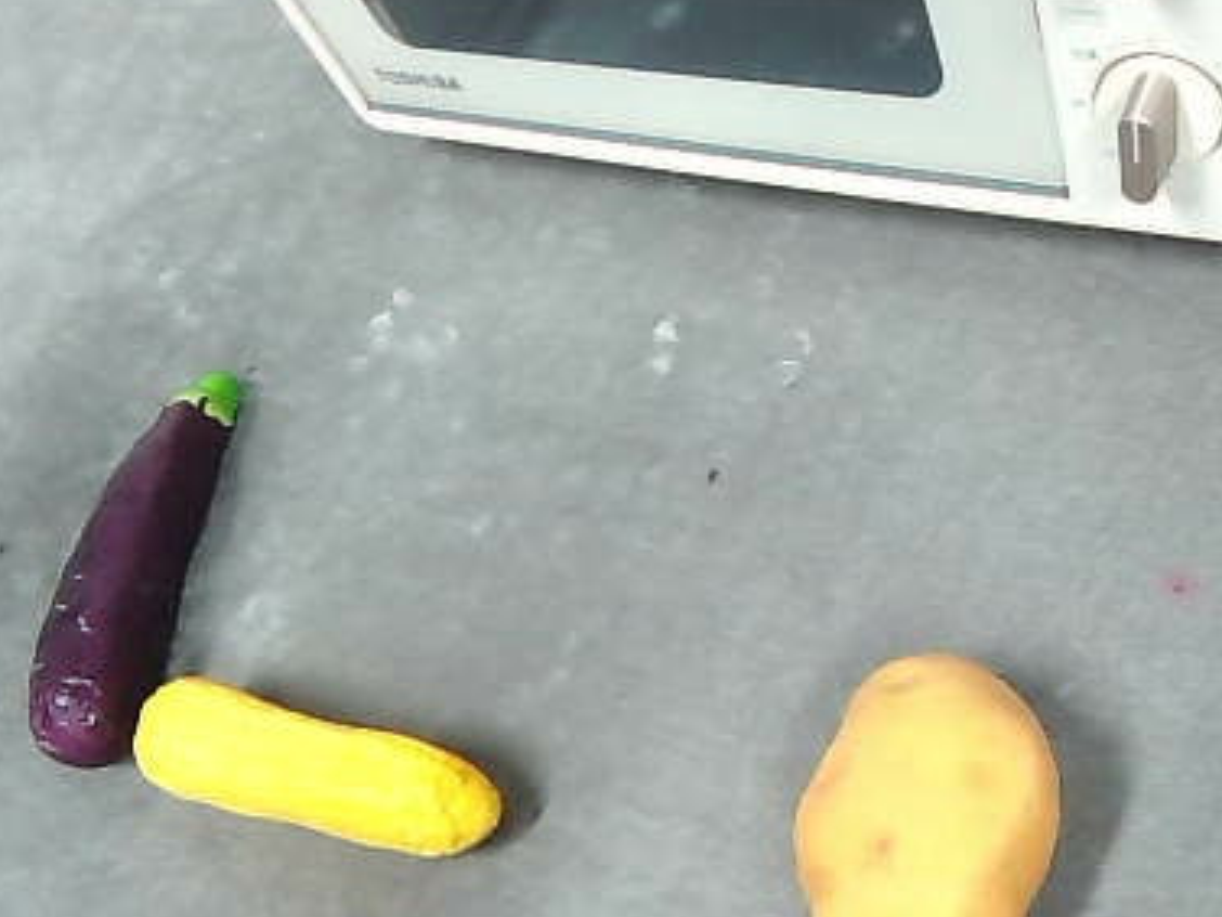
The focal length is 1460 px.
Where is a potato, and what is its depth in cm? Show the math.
Pixel: (924, 830)
Edge pixels: (815, 778), (1043, 881)
Apparent span = sqrt((1043 - 815)^2 + (881 - 778)^2) = 250 px
True span: about 6.3 cm
Distance from the camera = focal length * true span / apparent span = 1460 * 6.3 / 250 = 36.8 cm
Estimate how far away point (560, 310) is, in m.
0.555
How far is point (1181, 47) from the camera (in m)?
0.378
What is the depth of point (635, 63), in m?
0.491
